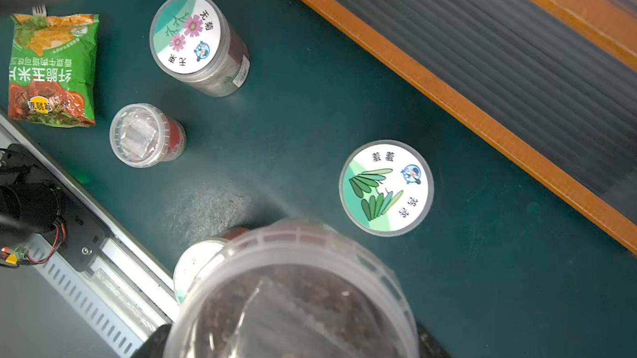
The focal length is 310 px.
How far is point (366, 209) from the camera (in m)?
0.285
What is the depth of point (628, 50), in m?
0.192
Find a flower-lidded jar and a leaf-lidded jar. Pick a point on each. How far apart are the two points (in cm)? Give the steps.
Flower-lidded jar: at (198, 42), depth: about 31.3 cm
Leaf-lidded jar: at (387, 188), depth: about 28.2 cm
Offset across the image: about 22.9 cm
Depth offset = 31.3 - 28.2 = 3.1 cm
Total distance = sqrt(offset across the image^2 + depth offset^2) = sqrt(22.9^2 + 3.1^2) = 23.1 cm
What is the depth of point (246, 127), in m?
0.397
